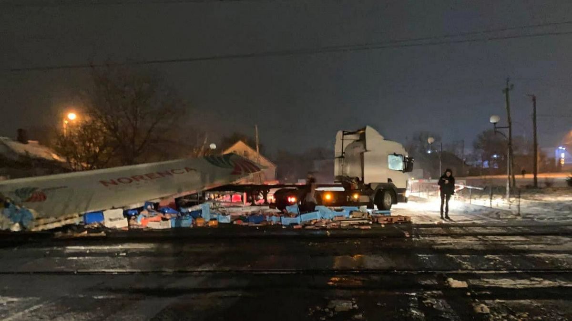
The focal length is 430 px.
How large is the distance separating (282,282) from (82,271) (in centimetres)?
411

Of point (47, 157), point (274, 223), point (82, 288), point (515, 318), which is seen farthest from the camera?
point (47, 157)

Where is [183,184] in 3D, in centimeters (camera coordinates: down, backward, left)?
(98, -1722, 414)

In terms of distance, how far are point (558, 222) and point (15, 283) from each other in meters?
16.1

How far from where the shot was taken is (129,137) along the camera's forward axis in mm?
31500

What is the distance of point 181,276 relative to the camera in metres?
7.90

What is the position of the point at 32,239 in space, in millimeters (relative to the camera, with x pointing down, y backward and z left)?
(2386, -12898, 7641)

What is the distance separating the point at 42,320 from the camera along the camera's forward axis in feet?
18.6

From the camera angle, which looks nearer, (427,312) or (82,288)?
(427,312)

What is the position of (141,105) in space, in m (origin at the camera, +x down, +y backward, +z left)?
(-4.02, -31.12, 10.53)

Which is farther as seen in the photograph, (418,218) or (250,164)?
(250,164)

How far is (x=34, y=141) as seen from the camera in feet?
140

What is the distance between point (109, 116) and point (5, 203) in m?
18.1

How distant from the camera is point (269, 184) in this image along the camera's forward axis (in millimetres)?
19531

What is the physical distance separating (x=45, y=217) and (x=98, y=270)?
252 inches

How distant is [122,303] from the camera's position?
628 centimetres

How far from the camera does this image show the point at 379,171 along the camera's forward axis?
763 inches

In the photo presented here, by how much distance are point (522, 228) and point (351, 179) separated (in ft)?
24.3

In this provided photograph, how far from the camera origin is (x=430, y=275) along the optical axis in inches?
303

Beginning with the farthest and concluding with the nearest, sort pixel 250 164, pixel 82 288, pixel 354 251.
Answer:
pixel 250 164 > pixel 354 251 > pixel 82 288

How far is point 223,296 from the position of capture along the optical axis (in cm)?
653

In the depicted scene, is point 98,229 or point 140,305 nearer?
point 140,305

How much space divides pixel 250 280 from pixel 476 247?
5.89 m
